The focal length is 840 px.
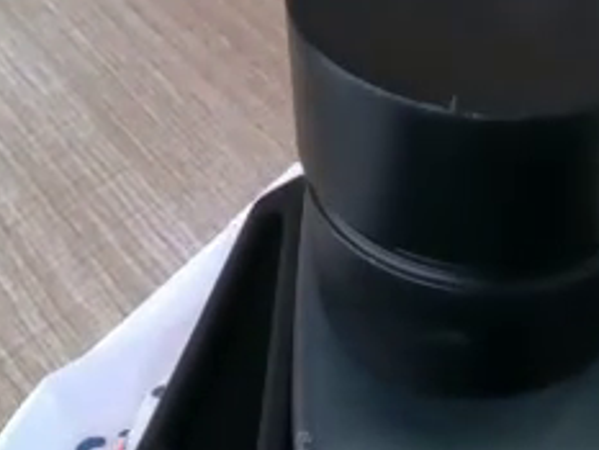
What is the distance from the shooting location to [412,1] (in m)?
0.064

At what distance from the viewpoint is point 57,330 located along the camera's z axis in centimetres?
22.0

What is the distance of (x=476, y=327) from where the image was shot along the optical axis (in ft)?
0.227

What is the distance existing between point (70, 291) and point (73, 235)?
17 mm

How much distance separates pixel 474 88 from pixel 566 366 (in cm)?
3.1

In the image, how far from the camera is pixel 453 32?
0.201ft

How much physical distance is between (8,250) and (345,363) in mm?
173

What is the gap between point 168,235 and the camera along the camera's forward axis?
235mm

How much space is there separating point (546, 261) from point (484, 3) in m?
0.020

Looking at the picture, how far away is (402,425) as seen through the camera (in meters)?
0.075

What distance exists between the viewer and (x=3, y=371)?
0.215 metres

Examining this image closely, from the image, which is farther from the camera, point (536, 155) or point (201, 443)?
point (201, 443)

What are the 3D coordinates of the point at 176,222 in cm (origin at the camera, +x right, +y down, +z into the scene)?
(-3.4, -0.1, 23.7)

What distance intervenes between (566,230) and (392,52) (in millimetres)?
19

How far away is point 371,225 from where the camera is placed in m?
0.067

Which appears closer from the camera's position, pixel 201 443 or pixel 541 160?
pixel 541 160

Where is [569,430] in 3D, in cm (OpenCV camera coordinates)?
(2.4, 1.9, 7.3)

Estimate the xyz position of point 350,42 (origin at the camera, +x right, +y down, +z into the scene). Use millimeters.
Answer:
(4, -13, 61)

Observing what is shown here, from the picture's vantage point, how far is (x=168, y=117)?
0.255m
